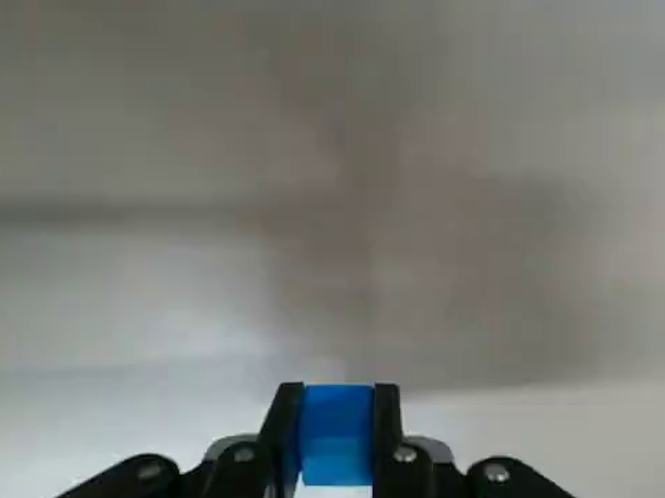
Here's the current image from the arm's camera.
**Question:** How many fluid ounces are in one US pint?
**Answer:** 16 fluid ounces

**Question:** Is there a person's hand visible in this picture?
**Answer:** No, there isn't.

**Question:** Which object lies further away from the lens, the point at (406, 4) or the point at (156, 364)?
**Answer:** The point at (156, 364)

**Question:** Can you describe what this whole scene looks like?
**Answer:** A black gripper with visible screws is at the bottom of the view, with a bright blue block between its two fingers. Behind it is a blurry, pale grey surface with soft, darker shadowy patches.

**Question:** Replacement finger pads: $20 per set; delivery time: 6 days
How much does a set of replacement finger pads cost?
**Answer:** A set of replacement finger pads costs $20.

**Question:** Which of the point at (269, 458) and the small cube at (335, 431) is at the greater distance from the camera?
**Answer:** The small cube at (335, 431)

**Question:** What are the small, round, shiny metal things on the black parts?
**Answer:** They look like screws.

